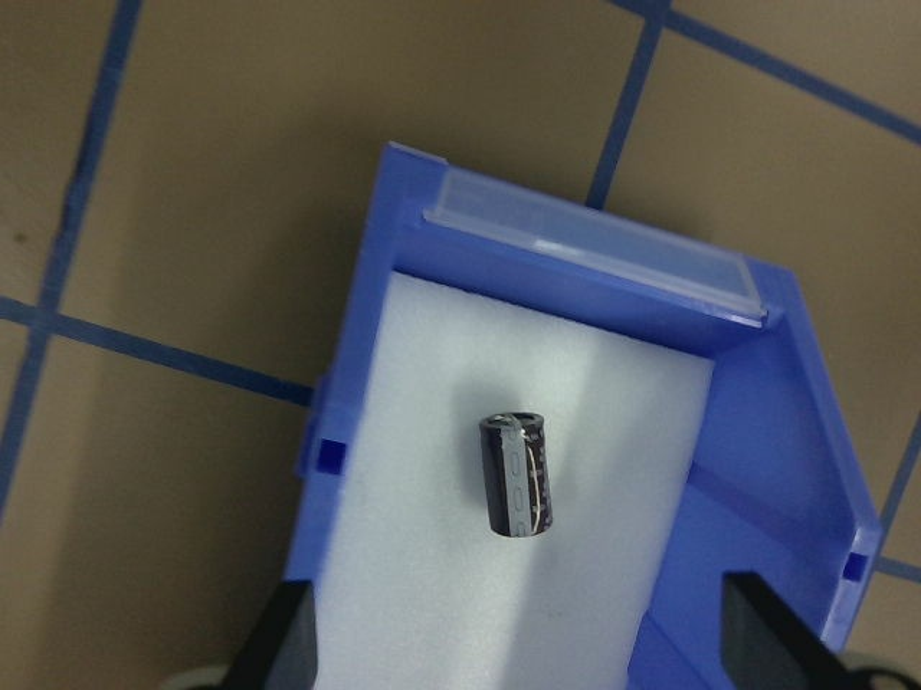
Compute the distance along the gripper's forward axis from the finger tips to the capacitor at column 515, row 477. 13.9 cm
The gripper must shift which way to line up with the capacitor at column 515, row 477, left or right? right
